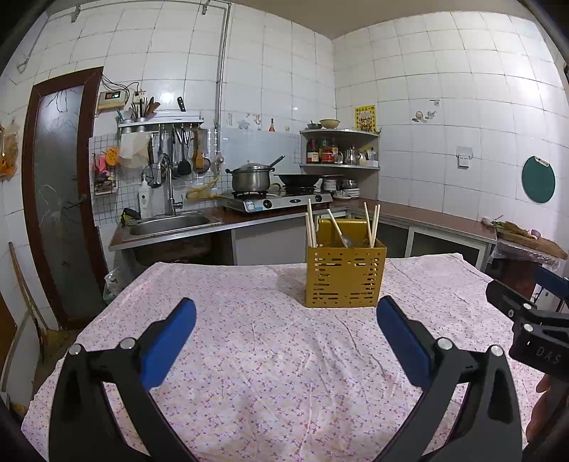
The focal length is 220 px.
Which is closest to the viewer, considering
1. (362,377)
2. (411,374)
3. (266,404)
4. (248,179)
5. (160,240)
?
(411,374)

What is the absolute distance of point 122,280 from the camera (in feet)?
3.490

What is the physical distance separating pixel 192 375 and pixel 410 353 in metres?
0.293

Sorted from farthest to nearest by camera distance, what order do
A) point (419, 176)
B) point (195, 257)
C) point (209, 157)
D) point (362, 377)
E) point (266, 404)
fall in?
point (419, 176) > point (209, 157) > point (195, 257) > point (362, 377) > point (266, 404)

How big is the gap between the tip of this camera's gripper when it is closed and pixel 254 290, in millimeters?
372

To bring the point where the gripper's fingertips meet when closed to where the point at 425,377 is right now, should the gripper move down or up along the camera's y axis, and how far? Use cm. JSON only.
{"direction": "down", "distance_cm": 1.8}

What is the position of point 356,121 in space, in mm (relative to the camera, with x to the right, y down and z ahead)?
(735, -1152, 1952)

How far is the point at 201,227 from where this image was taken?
3.265 feet

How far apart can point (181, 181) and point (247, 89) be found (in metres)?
0.928

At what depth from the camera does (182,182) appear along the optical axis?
1.345 m

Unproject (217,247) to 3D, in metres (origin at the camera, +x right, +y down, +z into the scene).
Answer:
(-0.391, 0.080, 1.224)

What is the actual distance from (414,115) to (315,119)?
97.9 cm

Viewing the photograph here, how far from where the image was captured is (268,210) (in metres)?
1.321

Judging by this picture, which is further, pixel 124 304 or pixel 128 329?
pixel 124 304

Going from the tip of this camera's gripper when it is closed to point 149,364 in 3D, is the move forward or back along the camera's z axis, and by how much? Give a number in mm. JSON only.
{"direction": "back", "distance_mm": 72}

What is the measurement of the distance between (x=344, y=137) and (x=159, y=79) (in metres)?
1.703

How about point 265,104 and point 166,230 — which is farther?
point 265,104

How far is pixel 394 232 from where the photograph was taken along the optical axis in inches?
52.66

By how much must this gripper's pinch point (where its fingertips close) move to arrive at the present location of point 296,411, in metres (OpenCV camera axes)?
(0.013, 0.181, 0.070)

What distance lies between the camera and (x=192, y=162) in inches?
54.07

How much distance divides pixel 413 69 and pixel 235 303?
2218 mm

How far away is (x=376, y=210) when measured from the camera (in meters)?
0.458

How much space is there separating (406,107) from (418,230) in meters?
1.188

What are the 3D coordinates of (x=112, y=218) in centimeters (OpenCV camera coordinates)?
(-115.3, -9.7, 112.6)

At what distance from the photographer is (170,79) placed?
1112 mm

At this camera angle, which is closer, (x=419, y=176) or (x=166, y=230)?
(x=166, y=230)

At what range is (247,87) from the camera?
4.868 feet
